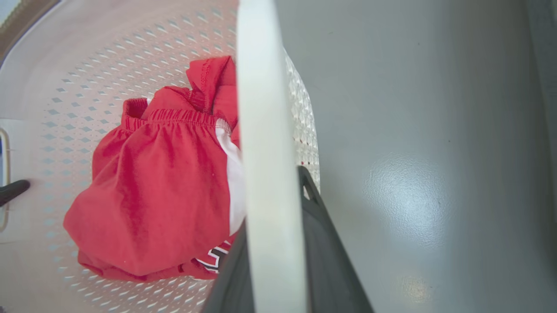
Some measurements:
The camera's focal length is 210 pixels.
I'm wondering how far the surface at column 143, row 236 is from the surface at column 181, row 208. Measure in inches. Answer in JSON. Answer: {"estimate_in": 1.2}
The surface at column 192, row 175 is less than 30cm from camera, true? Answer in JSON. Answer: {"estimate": true}
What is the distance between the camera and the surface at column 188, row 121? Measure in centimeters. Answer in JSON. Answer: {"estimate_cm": 14.7}
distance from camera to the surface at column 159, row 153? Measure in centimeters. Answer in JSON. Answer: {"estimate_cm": 14.0}
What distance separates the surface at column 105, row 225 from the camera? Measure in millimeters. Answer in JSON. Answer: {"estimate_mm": 137}
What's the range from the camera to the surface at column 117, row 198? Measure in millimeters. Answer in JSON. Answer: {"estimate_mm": 133}
